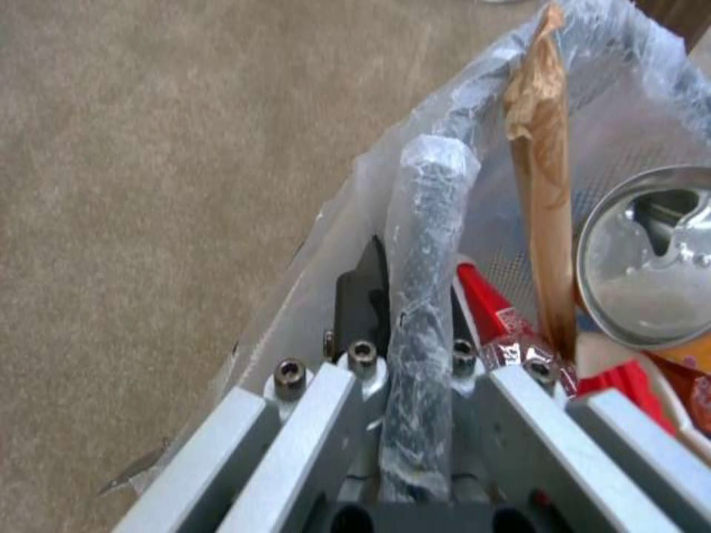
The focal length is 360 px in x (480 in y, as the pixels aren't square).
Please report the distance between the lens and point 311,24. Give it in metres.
Roughly 0.739 m
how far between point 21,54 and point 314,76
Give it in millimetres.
Roughly 486 mm
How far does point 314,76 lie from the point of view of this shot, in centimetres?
Roughly 67.0 cm
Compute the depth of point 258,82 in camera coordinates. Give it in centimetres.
Roughly 64.5 cm
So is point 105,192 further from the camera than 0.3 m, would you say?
Yep
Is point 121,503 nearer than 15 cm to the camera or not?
Nope
